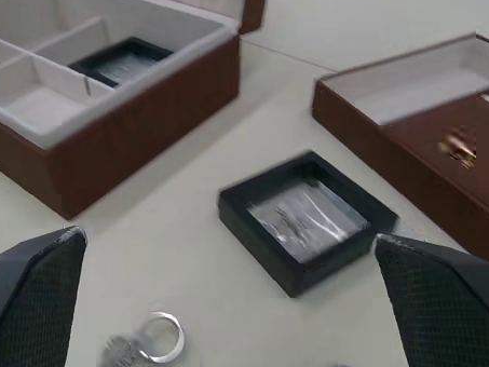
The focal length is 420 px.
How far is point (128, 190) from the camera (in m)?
0.266
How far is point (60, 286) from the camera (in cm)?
8.5
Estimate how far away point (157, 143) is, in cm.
27.8
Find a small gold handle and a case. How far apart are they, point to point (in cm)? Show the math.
Small gold handle: pixel (452, 146), depth ~ 23.5 cm
Case: pixel (66, 135), depth ~ 22.2 cm
Offset across the image ~ 21.3 cm
Depth offset = 23.5 - 22.2 = 1.3 cm
Total distance = sqrt(offset across the image**2 + depth offset**2) = sqrt(21.3**2 + 1.3**2) = 21.3 cm
